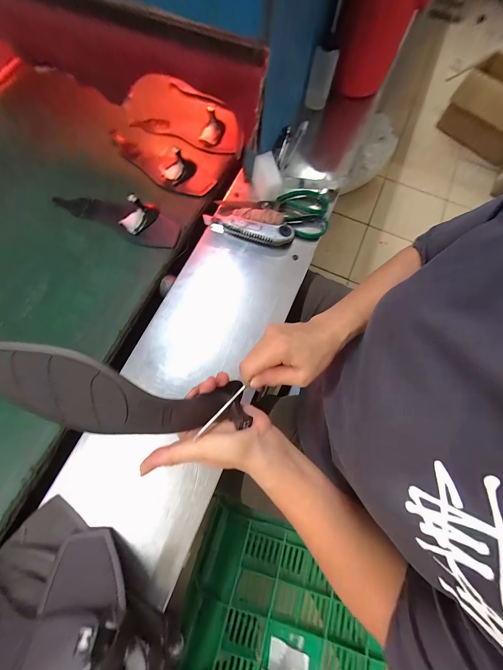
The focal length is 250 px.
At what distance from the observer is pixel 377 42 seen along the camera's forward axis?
0.487 metres

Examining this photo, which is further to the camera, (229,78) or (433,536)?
(229,78)

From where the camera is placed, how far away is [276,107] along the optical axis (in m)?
0.769

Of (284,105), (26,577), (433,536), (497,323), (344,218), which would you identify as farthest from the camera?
(344,218)

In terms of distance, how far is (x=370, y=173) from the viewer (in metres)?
1.525

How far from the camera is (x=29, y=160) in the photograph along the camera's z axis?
1.692 feet

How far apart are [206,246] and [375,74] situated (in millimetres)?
652

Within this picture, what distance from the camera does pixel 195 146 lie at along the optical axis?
54.6 cm

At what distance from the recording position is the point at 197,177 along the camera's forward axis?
50.4 cm

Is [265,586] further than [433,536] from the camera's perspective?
Yes

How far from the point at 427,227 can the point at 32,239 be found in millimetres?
2158

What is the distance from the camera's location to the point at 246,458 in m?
0.237

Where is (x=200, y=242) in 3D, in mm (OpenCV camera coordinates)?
(-90, -164, 447)

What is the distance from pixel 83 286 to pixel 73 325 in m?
0.073

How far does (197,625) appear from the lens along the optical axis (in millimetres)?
491

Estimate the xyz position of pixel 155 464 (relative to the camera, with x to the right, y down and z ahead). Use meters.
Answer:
(-0.090, 0.122, 0.237)

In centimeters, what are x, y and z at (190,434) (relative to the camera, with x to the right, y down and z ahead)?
(-6.3, 10.2, 25.8)

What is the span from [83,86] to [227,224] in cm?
38.3

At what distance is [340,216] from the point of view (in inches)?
57.53

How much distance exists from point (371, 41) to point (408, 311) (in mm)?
590

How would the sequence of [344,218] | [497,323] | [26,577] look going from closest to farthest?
[497,323]
[26,577]
[344,218]

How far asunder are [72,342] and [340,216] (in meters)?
1.504

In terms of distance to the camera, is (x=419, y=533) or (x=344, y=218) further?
(x=344, y=218)
